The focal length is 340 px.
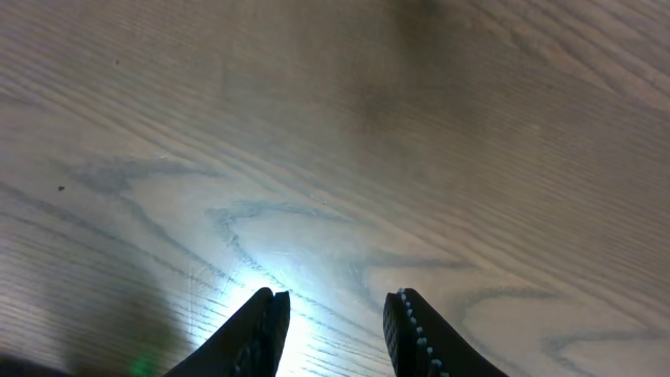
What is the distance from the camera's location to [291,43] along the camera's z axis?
0.863 feet

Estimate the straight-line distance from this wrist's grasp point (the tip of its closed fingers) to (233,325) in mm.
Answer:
34

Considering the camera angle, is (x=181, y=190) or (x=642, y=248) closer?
(x=181, y=190)

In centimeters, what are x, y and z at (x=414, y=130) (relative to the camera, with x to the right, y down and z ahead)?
(6.2, -4.8, 27.5)

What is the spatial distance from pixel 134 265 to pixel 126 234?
2.6 cm

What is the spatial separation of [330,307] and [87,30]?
0.283 metres

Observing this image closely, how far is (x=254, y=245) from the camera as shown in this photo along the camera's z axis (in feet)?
0.891

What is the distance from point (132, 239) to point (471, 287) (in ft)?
0.917

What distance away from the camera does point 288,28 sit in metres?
0.262

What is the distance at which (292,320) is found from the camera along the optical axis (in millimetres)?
278

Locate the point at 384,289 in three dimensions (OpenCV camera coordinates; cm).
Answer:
(3.9, 8.3, 28.3)

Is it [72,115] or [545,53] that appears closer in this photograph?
[72,115]

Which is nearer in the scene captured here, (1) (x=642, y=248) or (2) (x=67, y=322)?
(2) (x=67, y=322)

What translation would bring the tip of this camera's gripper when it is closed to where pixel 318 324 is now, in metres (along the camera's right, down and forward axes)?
(-0.014, 0.078, 0.185)

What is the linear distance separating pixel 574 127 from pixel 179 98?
324 mm

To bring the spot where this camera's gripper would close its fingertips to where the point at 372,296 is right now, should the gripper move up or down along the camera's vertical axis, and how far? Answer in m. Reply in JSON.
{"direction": "down", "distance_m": 0.056}

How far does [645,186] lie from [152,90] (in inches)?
16.51

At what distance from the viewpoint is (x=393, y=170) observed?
0.276m

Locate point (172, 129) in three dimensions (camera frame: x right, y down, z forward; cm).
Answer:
(-12.7, -4.6, 26.0)

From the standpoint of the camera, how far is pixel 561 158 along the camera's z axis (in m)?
0.287

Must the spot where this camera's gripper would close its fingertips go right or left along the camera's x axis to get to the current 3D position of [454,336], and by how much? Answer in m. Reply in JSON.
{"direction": "right", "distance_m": 0.024}

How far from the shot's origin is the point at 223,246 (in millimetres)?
270

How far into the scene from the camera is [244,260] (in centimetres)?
27.2

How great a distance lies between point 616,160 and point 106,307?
44.1 centimetres

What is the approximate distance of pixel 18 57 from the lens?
24.8 centimetres
